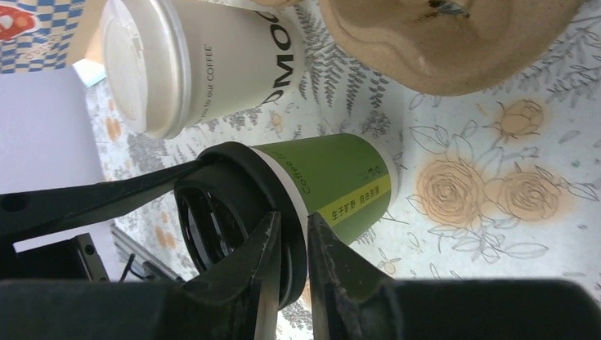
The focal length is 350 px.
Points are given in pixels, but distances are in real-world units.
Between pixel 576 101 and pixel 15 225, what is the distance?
0.243 meters

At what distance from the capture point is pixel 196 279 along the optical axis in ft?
0.258

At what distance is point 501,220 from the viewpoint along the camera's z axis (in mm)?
193

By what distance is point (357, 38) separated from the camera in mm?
163

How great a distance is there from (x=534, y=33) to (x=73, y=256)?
0.771ft

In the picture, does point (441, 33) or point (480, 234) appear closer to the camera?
point (441, 33)

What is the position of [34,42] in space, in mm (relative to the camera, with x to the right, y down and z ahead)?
(-243, -117, 318)

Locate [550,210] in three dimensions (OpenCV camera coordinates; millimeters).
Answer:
(124, 20, 175)

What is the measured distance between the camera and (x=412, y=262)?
242 mm

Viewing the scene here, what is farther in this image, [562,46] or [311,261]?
[562,46]

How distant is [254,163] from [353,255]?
77 millimetres

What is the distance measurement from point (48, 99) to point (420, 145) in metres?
0.752

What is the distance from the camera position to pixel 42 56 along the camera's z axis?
34.7 centimetres

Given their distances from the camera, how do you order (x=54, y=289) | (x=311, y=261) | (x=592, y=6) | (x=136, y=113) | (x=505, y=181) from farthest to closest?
(x=136, y=113), (x=505, y=181), (x=592, y=6), (x=311, y=261), (x=54, y=289)

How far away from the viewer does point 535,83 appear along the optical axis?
0.545 feet

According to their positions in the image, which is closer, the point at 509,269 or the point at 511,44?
the point at 511,44

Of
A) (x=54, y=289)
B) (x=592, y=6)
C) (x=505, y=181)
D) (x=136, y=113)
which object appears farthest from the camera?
(x=136, y=113)

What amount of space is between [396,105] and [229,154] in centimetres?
11.4

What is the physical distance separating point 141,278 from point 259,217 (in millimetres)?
610

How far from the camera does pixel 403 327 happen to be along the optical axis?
3.1cm

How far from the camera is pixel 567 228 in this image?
0.172 meters

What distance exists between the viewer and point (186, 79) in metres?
0.185

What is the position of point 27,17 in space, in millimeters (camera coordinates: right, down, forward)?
(-220, -123, 280)
